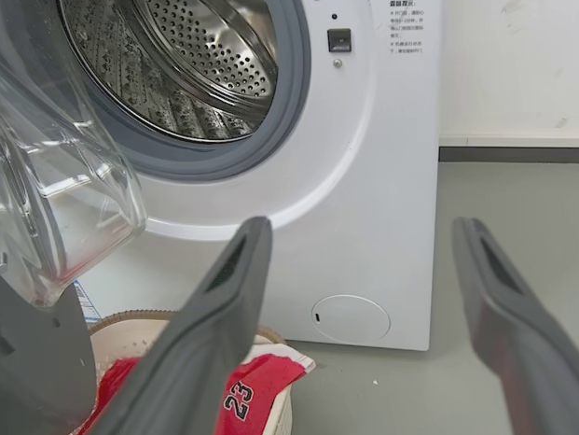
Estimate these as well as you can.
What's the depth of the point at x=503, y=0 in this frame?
87.7 cm
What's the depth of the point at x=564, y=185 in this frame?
97.3 cm
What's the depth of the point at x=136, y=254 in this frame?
67.7 cm
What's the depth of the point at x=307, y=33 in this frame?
44.6 cm
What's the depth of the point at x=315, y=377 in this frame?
70.4 cm
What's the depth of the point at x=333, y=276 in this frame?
61.4 cm
